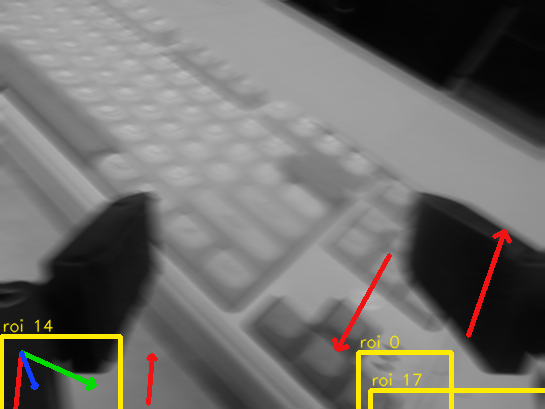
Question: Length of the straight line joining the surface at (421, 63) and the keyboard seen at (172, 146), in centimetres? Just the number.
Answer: 166.4

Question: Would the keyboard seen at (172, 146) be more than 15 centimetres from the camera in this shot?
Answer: yes

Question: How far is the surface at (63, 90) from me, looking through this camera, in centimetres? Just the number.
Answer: 19.3

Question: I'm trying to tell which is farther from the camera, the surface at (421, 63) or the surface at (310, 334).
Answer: surface at (421, 63)

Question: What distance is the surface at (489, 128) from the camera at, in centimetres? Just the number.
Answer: 42.8

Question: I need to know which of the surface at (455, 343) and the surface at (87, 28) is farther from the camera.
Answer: surface at (87, 28)

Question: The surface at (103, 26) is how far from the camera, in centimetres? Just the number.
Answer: 24.1

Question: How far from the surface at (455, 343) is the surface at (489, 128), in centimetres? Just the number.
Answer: 31.8

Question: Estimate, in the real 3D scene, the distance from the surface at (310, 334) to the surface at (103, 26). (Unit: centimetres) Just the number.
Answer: 23.4

